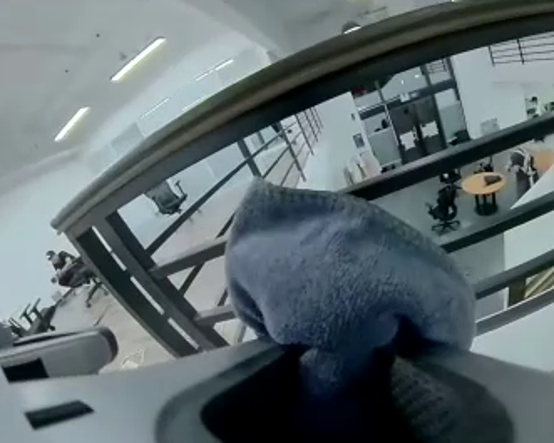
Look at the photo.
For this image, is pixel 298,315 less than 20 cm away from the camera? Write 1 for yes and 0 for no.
1

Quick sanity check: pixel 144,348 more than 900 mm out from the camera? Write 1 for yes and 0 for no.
1

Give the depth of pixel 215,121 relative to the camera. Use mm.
426 mm

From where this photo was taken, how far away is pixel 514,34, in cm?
25.2 cm

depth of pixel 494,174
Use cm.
445.8 cm

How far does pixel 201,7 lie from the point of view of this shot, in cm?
195.9 cm

